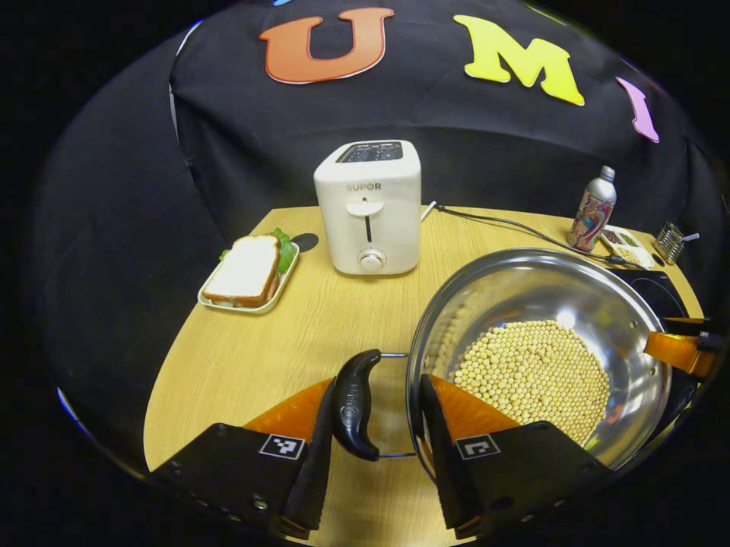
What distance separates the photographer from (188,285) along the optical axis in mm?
518

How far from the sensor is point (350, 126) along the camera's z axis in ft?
1.425

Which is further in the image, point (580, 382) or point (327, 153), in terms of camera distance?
point (327, 153)

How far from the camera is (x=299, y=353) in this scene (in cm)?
24.1

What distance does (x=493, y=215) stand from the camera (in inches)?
16.10

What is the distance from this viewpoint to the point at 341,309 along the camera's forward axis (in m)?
0.281

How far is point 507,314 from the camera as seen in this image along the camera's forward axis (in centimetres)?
21.3

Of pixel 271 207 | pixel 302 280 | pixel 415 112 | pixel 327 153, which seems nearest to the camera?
pixel 302 280

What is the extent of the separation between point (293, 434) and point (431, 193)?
563mm

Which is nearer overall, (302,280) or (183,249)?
(302,280)

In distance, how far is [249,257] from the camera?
31.2 cm

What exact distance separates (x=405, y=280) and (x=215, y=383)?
0.909 ft

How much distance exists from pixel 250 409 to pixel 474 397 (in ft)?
0.693

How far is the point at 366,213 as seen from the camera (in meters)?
0.234

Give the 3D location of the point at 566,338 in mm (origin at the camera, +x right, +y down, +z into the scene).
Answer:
(209, 78, 181)

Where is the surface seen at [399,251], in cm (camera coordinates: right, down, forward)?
(4.0, -2.9, 28.3)

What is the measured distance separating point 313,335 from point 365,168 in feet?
0.688
